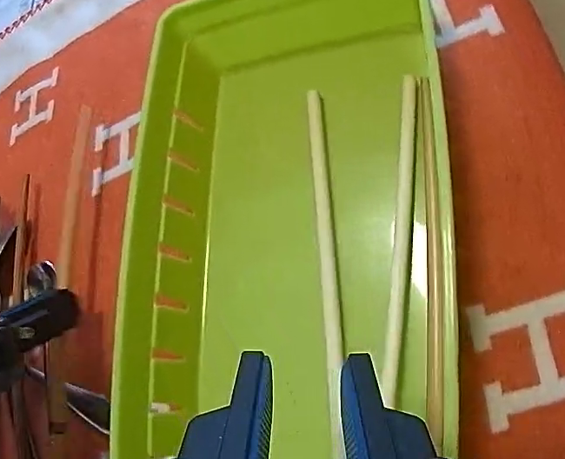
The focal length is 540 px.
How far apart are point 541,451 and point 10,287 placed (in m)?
0.287

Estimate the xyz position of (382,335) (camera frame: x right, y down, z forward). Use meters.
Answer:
(0.036, 0.039, 0.189)

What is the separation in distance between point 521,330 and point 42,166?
0.285 m

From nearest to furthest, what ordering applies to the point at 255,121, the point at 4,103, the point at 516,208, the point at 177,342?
the point at 516,208, the point at 177,342, the point at 255,121, the point at 4,103

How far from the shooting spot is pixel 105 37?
324 mm

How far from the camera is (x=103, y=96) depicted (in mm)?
304

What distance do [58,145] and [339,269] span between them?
0.676ft

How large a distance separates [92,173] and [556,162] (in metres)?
0.236

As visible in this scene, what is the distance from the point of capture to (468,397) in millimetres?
171

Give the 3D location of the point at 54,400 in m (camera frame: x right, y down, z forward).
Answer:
(-0.119, 0.088, 0.249)

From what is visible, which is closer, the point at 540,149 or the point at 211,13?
the point at 540,149

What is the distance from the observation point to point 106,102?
11.85 inches

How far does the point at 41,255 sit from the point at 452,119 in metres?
0.233

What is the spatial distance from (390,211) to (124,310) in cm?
10.6

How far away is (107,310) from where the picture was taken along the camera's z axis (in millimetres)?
254

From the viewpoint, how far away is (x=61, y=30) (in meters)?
0.353

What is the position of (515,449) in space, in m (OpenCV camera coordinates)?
(0.079, 0.075, 0.158)

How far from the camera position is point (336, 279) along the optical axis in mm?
200

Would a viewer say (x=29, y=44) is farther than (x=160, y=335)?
Yes

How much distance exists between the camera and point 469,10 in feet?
0.703

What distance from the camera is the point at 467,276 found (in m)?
0.184

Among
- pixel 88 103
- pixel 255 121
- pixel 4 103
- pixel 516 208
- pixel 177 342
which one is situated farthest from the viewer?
pixel 4 103
